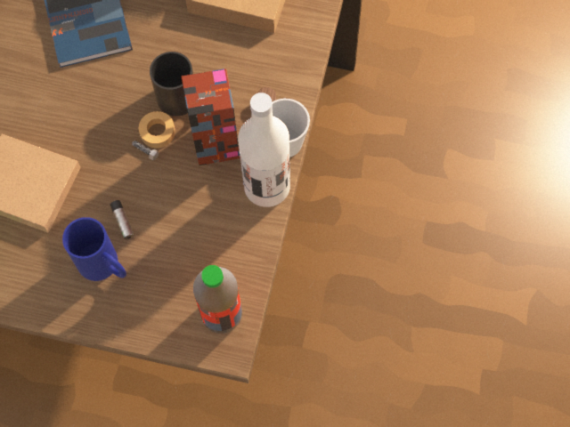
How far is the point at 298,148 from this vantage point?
70.26 inches

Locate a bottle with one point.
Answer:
(217,299)

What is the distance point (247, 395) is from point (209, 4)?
2.812 feet

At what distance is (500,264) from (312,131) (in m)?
0.52

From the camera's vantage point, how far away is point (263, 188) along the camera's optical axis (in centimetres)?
170.1

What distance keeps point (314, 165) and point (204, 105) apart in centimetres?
86.6

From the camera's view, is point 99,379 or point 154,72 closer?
point 154,72

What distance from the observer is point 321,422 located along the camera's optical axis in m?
2.27

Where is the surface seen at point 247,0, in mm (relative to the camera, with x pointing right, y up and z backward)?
(-65, 367, -1868)

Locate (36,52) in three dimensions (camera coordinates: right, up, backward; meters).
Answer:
(-0.431, 0.279, -1.885)

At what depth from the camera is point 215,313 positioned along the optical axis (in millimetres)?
1595

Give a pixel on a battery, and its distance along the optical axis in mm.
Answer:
(122, 220), 1752 mm

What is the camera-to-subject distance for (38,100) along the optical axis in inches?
72.90

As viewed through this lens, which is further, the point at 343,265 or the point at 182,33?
the point at 343,265

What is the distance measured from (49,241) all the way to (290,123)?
440 millimetres

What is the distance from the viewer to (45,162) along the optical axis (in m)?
1.78

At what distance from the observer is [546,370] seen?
2.30 m

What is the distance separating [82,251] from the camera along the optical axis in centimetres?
174.8

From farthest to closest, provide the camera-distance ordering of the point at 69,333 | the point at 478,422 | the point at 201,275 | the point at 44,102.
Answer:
1. the point at 478,422
2. the point at 44,102
3. the point at 69,333
4. the point at 201,275
